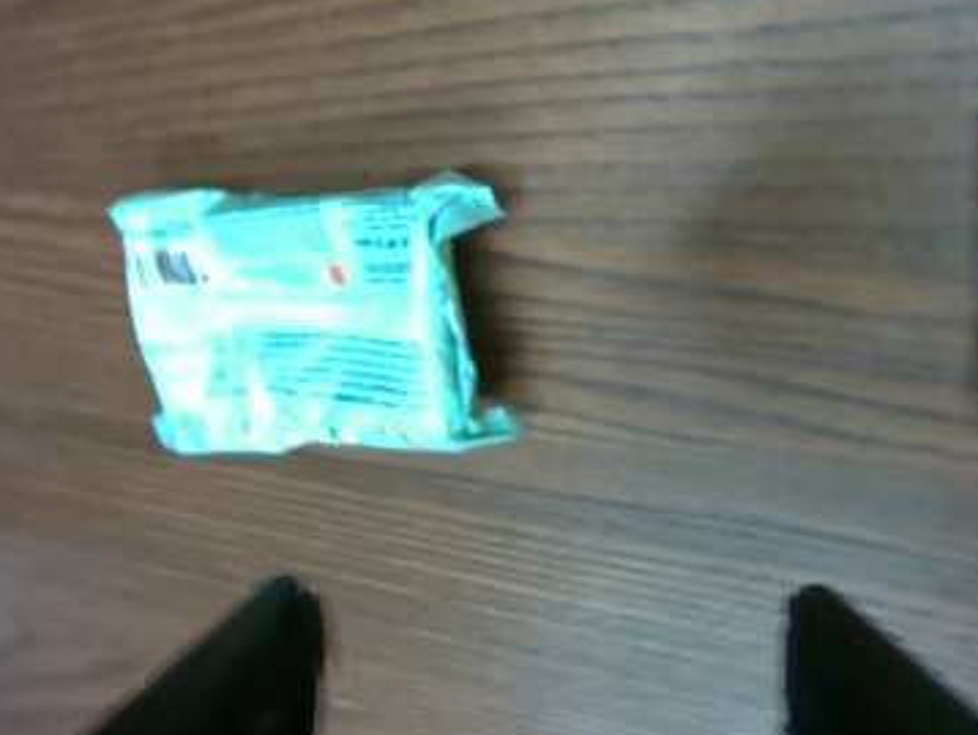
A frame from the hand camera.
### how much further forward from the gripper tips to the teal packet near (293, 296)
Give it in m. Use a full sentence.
The teal packet near (293, 296) lies ahead of the gripper tips, along the gripper axis, by 0.134 m.

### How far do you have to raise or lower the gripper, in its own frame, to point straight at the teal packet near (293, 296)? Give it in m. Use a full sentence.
In the gripper frame, the vertical correction needed to align with the teal packet near (293, 296) is 0.022 m down.

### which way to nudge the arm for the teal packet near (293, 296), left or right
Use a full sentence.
To bring the tool in line with the teal packet near (293, 296), nudge it left.

